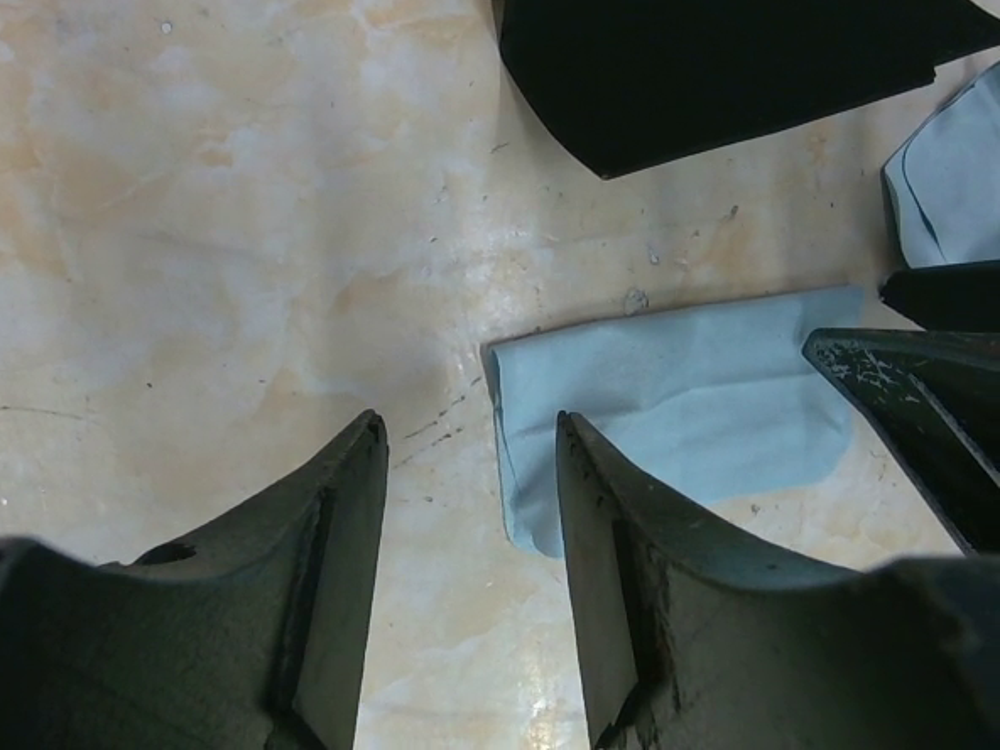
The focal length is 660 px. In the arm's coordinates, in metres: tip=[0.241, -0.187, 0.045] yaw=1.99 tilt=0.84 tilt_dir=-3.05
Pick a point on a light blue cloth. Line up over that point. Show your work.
Light blue cloth: at (705, 394)
Where the gripper would land: (433, 405)
Offset right in the image ≈ 0.091 m
Offset up in the image ≈ -0.003 m
Image right, in the arm's axes = (cos(yaw), sin(yaw)) = (cos(1.99), sin(1.99)) = (-0.407, 0.913)
Image up, in the arm's axes = (-sin(yaw), cos(yaw)) = (-0.913, -0.407)
Move = offset right × image right + offset up × image up = 0.091 × (-0.407, 0.913) + (-0.003) × (-0.913, -0.407) = (-0.034, 0.084) m
Target = tip + move = (0.241, -0.187) + (-0.034, 0.084) = (0.207, -0.103) m
Length of the move = √((-0.034)² + 0.084²) = 0.091 m
Lined up before the move (within 0.02 m)? 0.091 ≥ 0.02, so no
